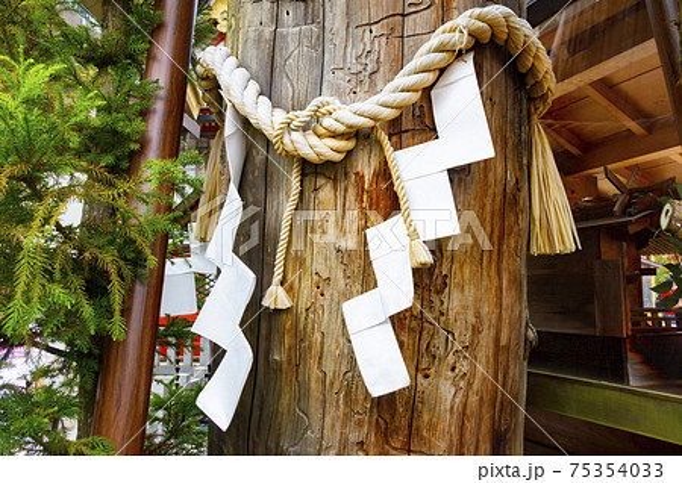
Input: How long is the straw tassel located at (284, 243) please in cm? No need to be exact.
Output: 29 cm
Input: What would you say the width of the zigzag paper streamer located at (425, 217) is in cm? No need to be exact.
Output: 12 cm
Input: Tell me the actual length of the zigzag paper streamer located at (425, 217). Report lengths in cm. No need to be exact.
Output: 62 cm
